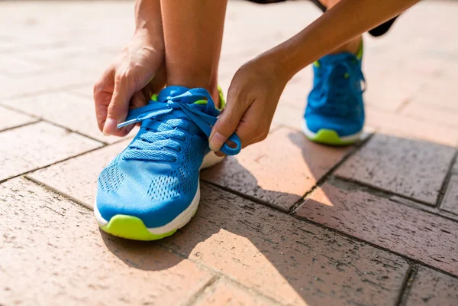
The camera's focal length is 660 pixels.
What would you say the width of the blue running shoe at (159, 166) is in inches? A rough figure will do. Best guess: 4 inches.
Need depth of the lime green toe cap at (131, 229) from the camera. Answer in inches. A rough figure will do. Approximately 23 inches.
